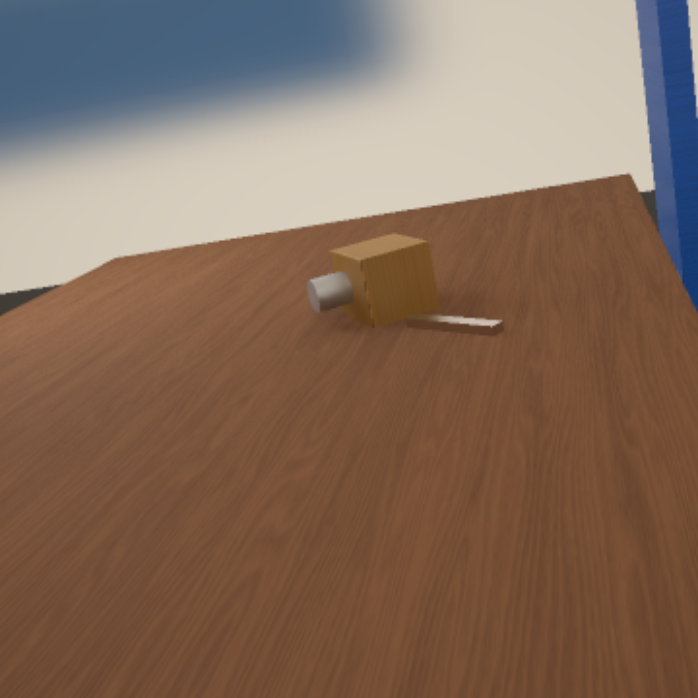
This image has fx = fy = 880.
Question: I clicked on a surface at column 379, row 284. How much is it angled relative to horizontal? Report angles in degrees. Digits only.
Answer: 90

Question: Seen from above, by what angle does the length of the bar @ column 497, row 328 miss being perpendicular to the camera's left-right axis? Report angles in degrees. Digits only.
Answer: 38

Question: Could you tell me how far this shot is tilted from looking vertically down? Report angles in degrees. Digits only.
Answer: 73

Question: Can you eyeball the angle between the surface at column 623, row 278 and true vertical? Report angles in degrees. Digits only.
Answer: 90

